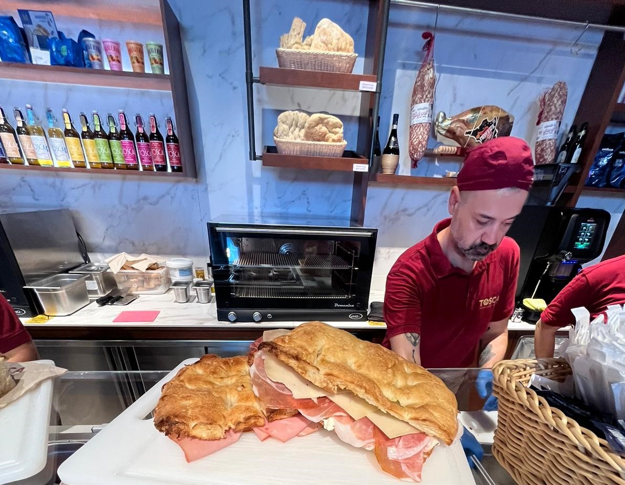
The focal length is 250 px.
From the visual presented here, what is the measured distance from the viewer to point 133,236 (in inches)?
75.2

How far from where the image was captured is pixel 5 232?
125 cm

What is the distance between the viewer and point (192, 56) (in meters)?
1.63

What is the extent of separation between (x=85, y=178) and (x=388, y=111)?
2185 mm

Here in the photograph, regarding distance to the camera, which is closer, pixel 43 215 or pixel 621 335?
pixel 621 335

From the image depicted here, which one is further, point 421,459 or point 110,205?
point 110,205

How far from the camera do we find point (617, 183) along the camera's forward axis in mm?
1693

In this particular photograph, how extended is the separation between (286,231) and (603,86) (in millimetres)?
2178

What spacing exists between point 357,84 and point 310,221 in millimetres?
814

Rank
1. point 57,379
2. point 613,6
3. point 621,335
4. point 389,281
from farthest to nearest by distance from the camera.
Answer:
1. point 613,6
2. point 389,281
3. point 57,379
4. point 621,335

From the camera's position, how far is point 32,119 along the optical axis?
154cm

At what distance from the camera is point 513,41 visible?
1.67 metres

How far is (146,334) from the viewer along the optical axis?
139 cm

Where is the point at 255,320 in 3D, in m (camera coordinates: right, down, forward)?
(-0.34, 0.45, 1.46)

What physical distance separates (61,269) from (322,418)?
2031mm

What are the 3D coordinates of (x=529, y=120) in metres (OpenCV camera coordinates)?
(1.56, -0.87, 1.79)

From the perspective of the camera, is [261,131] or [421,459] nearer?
[421,459]

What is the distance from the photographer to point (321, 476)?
1.51 ft

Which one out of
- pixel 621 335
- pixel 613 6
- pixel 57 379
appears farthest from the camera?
pixel 613 6

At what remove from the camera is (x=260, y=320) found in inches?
57.9

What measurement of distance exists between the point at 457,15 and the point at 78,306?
294cm

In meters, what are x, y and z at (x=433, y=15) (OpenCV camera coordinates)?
(0.77, -1.44, 1.59)

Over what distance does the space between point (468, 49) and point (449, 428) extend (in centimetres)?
219
